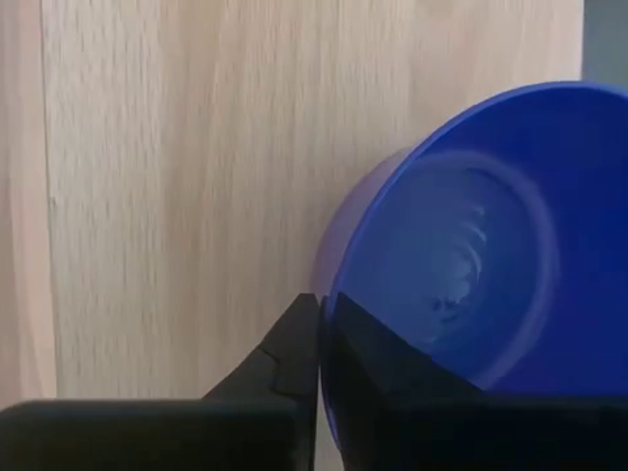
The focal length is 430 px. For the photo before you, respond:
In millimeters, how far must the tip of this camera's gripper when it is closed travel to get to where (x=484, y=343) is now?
81

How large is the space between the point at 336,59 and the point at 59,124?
184 mm

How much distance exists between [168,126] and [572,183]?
21.5 centimetres

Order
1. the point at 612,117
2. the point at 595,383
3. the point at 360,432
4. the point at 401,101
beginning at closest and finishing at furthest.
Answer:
the point at 360,432 < the point at 612,117 < the point at 595,383 < the point at 401,101

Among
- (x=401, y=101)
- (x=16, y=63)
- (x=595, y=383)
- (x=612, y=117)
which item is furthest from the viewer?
(x=401, y=101)

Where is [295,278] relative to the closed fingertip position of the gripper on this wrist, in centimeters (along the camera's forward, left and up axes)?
(18.6, 1.6, -1.0)

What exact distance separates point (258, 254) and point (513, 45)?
0.833 ft

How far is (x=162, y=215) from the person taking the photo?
26.1 centimetres

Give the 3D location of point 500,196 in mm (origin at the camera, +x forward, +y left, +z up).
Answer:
(154, -65, 14)

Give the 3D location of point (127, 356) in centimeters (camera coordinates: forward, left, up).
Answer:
(25.8, 11.8, -7.6)

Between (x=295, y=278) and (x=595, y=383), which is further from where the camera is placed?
(x=295, y=278)

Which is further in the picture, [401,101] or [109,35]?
[401,101]

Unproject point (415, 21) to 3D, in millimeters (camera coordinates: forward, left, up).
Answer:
(305, -71, 151)

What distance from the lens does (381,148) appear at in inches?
12.32

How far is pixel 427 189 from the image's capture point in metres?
0.150

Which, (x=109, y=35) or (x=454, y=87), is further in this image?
(x=454, y=87)

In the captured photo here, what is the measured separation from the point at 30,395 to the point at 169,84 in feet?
0.677

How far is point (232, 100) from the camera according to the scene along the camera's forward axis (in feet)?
0.893

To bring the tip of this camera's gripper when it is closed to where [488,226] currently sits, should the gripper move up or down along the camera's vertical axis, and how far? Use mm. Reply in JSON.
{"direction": "up", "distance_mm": 23}

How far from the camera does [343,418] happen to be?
0.084 metres

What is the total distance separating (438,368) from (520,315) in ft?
0.350

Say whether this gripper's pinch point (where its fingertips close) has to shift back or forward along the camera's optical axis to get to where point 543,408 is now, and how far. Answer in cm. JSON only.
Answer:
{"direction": "back", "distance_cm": 7.2}

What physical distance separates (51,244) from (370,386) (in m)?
0.238

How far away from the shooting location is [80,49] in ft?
0.782

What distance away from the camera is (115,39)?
0.245 m

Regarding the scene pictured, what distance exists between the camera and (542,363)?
0.154 metres

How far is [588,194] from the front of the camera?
143 millimetres
